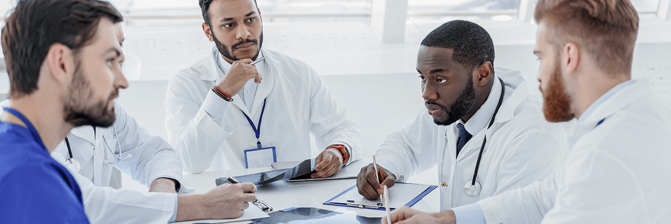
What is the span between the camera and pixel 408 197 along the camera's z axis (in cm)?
157

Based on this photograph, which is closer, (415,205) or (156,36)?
(415,205)

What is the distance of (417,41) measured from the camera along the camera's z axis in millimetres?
4207

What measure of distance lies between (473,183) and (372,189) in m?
0.35

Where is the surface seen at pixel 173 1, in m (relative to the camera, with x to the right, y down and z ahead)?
(-1.41, -0.96, 4.11)

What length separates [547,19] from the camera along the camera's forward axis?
1.14m

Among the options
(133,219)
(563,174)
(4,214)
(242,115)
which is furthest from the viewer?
(242,115)

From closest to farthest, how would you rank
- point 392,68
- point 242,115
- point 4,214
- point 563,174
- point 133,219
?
1. point 4,214
2. point 563,174
3. point 133,219
4. point 242,115
5. point 392,68

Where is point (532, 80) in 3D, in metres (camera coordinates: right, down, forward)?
(1.63, -0.26, 3.91)

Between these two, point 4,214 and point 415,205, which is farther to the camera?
point 415,205

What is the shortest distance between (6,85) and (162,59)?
111cm

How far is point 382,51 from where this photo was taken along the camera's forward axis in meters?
4.05

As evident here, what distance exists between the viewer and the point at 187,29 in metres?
4.18

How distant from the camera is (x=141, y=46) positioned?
12.9ft

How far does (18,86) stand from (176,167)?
87 cm

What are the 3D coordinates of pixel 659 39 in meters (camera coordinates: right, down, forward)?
(2.69, -0.60, 3.92)

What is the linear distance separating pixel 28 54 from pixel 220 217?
0.68 meters

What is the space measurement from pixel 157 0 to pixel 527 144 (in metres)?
3.53

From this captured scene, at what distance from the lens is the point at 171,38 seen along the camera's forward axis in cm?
406

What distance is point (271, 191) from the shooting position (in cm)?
171

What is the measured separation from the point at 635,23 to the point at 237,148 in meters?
1.68

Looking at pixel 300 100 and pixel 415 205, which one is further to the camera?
pixel 300 100

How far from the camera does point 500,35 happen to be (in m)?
4.09
